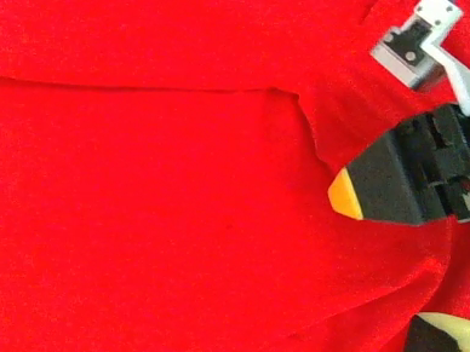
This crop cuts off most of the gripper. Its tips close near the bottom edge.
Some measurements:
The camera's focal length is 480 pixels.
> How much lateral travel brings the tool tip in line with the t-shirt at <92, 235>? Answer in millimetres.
56 millimetres left
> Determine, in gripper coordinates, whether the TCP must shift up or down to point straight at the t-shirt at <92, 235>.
down
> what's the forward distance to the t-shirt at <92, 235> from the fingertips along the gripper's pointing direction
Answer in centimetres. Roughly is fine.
roughly 19 centimetres
